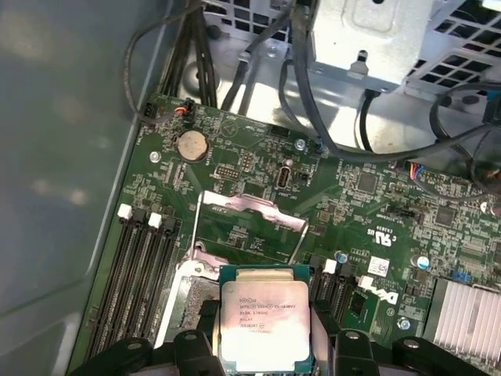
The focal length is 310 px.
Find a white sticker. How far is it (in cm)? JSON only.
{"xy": [378, 265], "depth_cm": 21.1}
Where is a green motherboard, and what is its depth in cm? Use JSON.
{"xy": [365, 211], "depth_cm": 21.4}
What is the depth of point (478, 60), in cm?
18.6
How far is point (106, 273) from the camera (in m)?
0.21
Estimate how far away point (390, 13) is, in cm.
13.6
